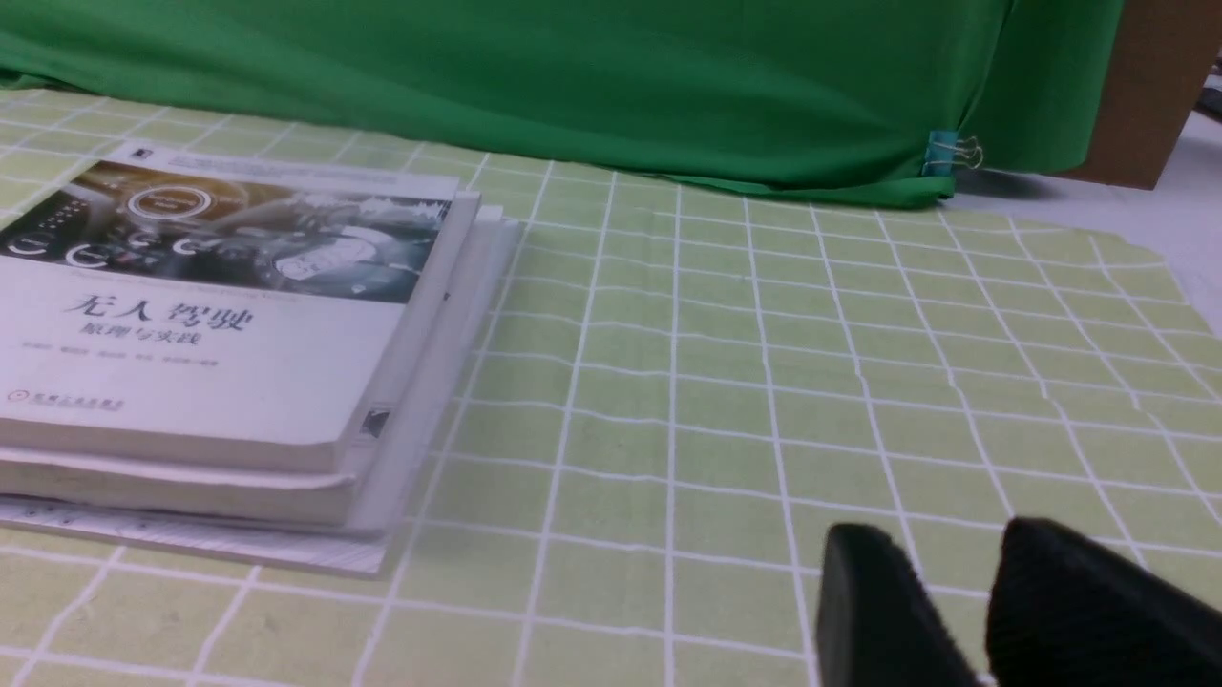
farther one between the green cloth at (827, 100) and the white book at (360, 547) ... the green cloth
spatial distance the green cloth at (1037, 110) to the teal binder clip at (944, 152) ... 6.8 centimetres
